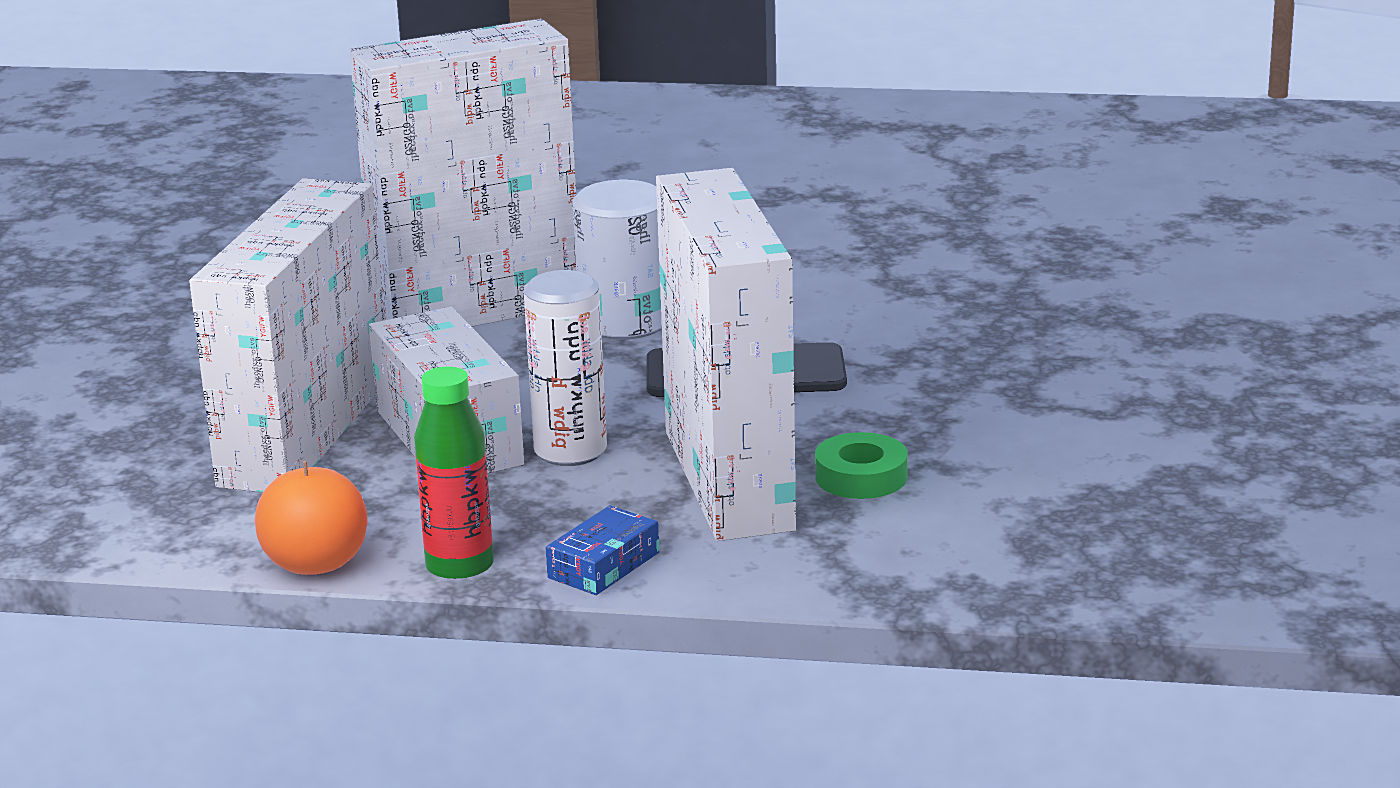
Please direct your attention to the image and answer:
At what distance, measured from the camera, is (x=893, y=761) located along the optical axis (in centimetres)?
304.2

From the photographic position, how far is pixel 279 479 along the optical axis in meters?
1.715

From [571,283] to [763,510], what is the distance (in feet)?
0.710

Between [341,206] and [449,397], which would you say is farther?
[341,206]

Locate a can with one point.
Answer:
(621, 254)

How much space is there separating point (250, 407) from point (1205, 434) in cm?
68.4

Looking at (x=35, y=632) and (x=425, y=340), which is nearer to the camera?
(x=425, y=340)

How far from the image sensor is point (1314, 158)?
2.364 m

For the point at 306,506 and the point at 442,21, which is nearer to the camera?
the point at 306,506

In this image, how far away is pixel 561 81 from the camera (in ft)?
6.655

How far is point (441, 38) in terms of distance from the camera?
202.4cm

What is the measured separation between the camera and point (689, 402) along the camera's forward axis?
5.878 feet

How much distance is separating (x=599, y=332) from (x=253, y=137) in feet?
2.565

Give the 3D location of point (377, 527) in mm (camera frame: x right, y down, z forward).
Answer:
(-223, 92, 1787)

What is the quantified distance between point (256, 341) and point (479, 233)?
0.313 metres

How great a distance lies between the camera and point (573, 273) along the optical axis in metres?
1.836

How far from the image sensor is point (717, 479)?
173.4 cm

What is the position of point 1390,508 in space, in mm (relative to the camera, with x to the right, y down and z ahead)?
(472, 78, 1769)
